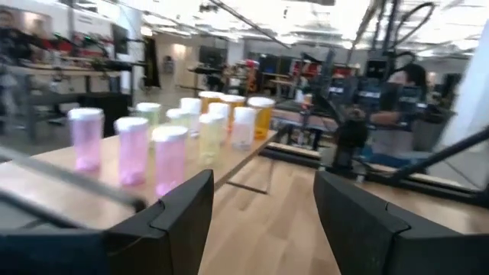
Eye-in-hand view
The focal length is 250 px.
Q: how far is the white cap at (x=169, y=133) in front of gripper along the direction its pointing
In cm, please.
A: 10.4 centimeters.
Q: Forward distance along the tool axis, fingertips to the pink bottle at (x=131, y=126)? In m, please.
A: 0.114 meters more.
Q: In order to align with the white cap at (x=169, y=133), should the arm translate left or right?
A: Left!
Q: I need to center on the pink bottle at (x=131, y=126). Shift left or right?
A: Looks like left.
